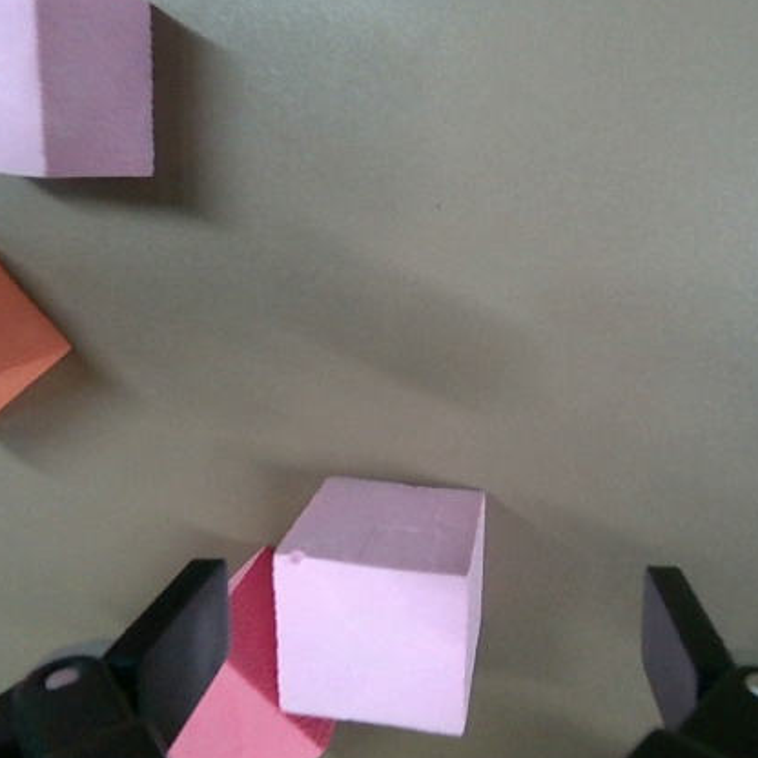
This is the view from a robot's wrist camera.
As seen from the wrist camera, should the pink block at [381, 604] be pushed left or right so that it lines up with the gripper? right
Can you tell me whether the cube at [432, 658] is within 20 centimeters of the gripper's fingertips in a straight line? yes
